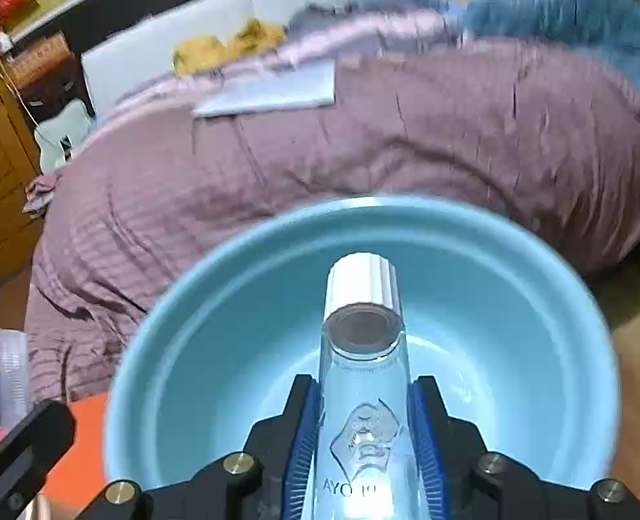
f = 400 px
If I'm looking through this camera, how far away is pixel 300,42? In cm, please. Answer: 101 cm
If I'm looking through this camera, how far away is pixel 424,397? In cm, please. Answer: 10 cm
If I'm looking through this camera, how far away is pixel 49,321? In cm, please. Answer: 53 cm
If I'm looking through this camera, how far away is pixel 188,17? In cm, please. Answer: 163 cm
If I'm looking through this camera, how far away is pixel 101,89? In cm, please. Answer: 164 cm
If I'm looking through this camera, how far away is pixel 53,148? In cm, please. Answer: 167 cm
